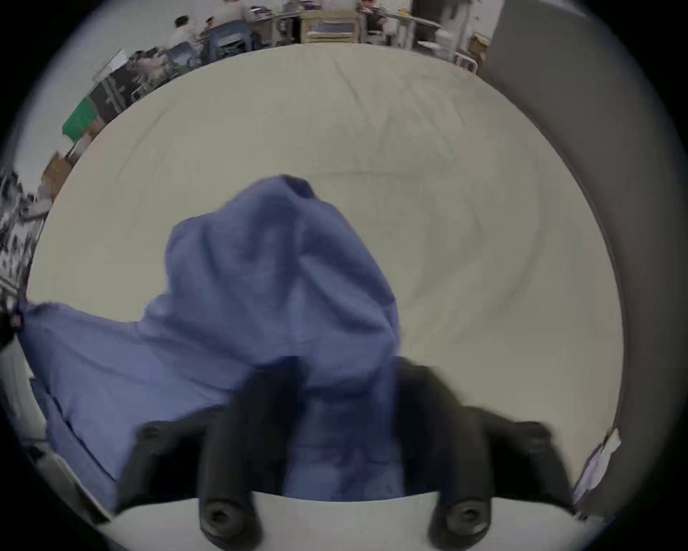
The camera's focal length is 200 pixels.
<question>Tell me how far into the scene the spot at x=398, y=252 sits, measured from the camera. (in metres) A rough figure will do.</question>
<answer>0.14 meters</answer>
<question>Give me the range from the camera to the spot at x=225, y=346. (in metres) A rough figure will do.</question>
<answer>0.07 meters</answer>
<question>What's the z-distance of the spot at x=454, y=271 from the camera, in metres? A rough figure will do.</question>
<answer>0.14 meters</answer>
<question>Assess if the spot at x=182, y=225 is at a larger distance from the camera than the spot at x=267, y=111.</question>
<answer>no</answer>
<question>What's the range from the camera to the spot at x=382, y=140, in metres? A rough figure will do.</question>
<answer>0.18 meters</answer>
